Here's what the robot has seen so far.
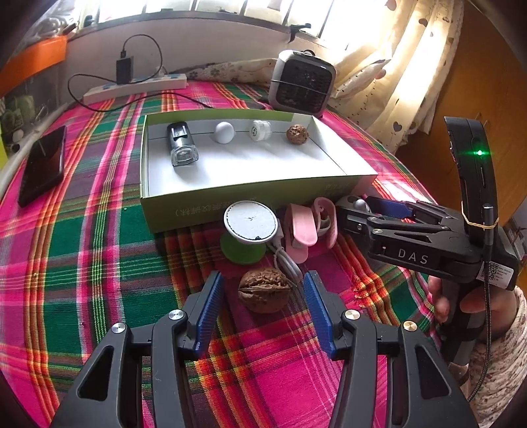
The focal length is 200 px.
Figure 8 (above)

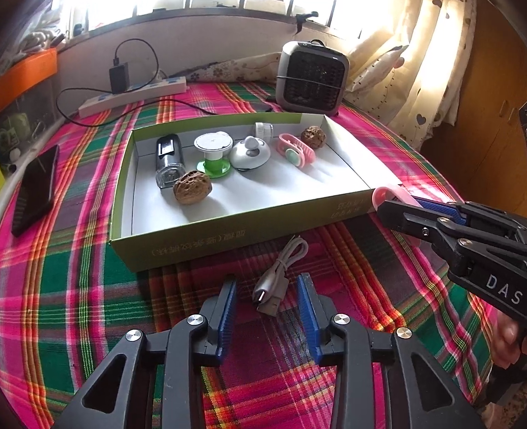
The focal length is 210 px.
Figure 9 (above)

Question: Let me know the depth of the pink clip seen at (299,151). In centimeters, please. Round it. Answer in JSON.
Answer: {"result_cm": 21}

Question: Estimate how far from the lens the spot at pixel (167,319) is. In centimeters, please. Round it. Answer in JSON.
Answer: {"result_cm": 10}

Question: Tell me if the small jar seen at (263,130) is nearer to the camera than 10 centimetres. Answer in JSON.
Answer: {"result": false}

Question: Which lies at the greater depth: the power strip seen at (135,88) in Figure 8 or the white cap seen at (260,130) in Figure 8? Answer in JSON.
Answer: {"result": "power strip"}

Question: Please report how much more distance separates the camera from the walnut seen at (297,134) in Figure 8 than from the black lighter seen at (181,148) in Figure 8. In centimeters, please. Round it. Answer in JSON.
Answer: {"result_cm": 8}

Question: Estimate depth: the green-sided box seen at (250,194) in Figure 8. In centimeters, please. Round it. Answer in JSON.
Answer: {"result_cm": 14}

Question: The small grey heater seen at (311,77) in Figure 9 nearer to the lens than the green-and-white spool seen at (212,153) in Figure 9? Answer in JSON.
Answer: {"result": false}

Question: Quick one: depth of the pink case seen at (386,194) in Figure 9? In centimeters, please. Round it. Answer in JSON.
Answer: {"result_cm": 12}

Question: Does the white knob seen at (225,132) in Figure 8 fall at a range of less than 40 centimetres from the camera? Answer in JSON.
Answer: {"result": true}

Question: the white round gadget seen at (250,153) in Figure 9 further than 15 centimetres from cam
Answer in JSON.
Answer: {"result": true}

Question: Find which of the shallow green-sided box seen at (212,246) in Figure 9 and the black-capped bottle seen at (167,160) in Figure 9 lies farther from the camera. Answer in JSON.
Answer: {"result": "black-capped bottle"}

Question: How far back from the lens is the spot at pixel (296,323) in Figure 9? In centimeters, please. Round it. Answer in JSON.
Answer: {"result_cm": 11}

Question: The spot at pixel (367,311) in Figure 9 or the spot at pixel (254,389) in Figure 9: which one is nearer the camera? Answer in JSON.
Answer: {"result": "spot at pixel (254,389) in Figure 9"}

